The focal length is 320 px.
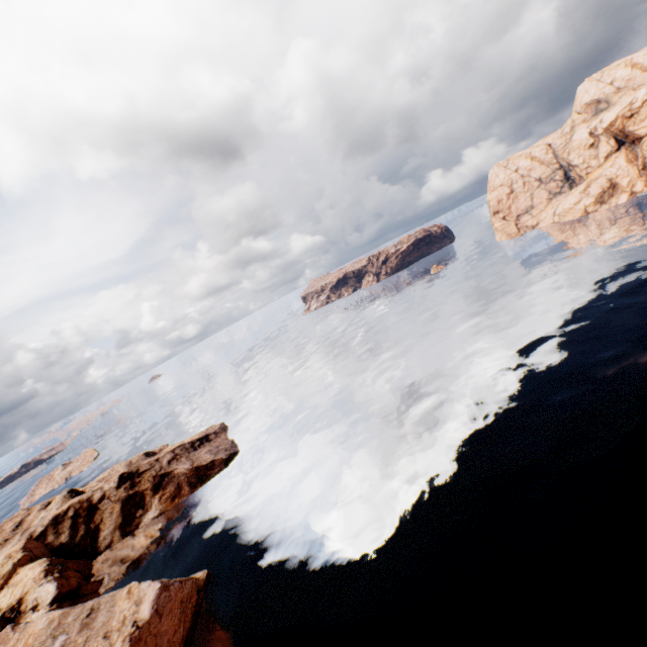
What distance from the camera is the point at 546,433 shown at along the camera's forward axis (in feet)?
118

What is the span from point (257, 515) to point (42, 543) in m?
42.6

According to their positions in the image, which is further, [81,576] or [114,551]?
[114,551]

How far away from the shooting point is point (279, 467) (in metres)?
56.0

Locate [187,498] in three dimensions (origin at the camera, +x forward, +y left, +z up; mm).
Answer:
(61688, 25928, -33446)

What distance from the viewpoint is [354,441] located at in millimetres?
52406

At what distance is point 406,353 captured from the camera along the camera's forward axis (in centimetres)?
7406

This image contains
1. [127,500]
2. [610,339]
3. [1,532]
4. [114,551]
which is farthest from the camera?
[1,532]

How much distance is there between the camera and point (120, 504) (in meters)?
60.8

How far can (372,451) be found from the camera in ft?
157

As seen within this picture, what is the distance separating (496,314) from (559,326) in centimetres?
1584

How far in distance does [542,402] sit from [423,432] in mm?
15413

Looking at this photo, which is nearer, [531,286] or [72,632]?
[72,632]

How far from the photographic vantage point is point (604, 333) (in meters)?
46.9

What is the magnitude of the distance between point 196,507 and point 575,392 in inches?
2397

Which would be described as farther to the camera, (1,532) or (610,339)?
(1,532)

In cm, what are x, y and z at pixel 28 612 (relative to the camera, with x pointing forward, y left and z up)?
(4353, 3965, -3884)

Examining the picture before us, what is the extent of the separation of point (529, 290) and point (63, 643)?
91.4 meters

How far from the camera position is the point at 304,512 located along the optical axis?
43.0m

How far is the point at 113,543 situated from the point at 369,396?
54.2 metres

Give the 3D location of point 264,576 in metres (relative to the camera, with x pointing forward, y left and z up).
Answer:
(36.69, 6.71, -28.72)

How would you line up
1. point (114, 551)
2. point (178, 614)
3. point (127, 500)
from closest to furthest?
point (178, 614)
point (114, 551)
point (127, 500)

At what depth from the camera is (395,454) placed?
44.8 metres
